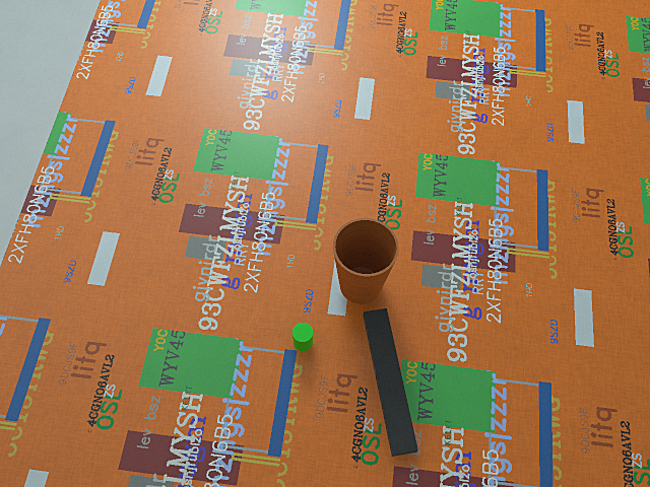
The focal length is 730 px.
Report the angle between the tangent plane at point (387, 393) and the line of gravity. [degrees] 90
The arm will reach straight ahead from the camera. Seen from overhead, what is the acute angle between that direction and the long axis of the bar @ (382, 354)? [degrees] 11
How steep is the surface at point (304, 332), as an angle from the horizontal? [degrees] 0
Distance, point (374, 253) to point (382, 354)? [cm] 13
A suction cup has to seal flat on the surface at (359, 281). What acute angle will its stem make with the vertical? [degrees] 84
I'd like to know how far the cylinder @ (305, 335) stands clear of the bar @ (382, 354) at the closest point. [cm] 7
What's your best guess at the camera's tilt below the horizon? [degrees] 62
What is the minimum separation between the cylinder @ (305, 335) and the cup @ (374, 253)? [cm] 7
